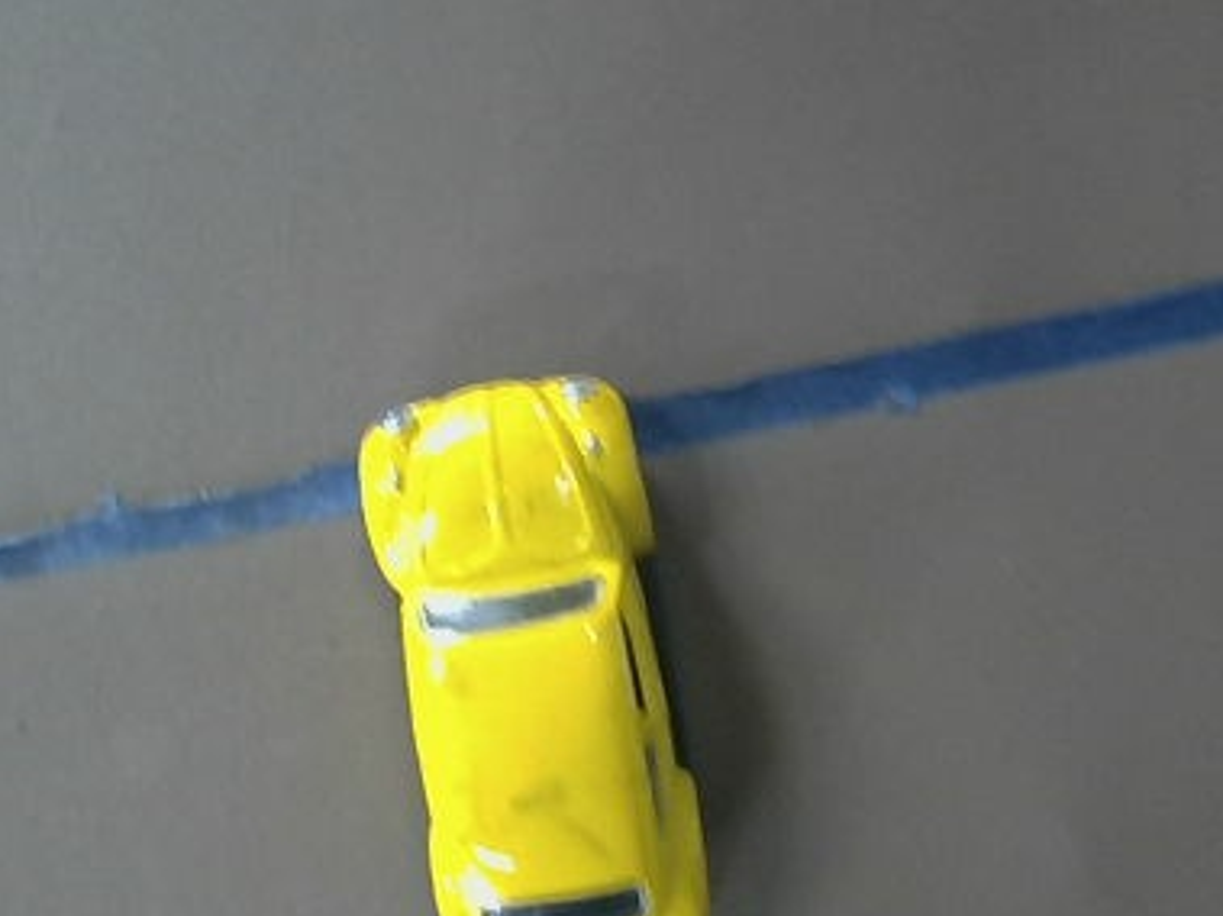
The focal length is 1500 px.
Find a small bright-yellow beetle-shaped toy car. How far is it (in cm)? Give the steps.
Location: (501, 488)
Endpoints: (414, 717), (659, 672)
Size in the image = sqrt((659 - 414)^2 + (717 - 672)^2) = 249 px
Actual size ≈ 4.1 cm
Distance = focal length * actual size / size in the image = 1500 * 4.1 / 249 = 24.7 cm
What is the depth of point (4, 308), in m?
0.28
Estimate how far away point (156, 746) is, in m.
0.28
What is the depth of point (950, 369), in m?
0.27
